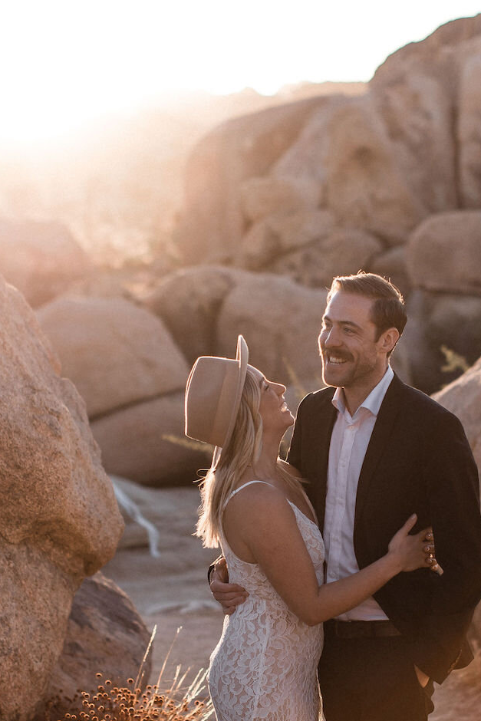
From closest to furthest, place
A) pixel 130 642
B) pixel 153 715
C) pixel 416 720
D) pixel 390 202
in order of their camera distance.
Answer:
pixel 416 720 → pixel 153 715 → pixel 130 642 → pixel 390 202

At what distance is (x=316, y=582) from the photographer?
11.0ft

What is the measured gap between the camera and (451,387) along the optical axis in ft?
25.7

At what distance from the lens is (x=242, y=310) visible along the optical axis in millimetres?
16762

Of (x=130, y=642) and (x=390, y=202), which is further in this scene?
(x=390, y=202)

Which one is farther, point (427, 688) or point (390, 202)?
point (390, 202)

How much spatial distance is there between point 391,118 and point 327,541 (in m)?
21.3

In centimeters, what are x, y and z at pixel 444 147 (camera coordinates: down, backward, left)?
(-423, -2372, -408)

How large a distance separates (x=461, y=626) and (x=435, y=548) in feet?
0.80

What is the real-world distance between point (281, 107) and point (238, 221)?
3.69m

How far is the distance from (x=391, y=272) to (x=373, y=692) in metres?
18.3

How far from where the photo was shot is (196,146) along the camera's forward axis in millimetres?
28325

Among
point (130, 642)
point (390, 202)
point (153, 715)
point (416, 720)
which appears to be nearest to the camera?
point (416, 720)

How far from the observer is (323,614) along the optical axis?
10.8 ft

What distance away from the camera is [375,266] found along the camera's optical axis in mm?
22062

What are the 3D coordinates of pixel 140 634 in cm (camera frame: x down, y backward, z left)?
(141, -594, 52)

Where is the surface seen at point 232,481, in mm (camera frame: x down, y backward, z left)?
(353, -3398, 25)

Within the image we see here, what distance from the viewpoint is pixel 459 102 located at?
23.8m

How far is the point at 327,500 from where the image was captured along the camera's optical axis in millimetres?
3630

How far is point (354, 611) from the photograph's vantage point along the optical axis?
349cm

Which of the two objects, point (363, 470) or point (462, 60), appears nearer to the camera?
point (363, 470)

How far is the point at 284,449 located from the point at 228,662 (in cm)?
557

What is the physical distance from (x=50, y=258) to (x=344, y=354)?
18.5m
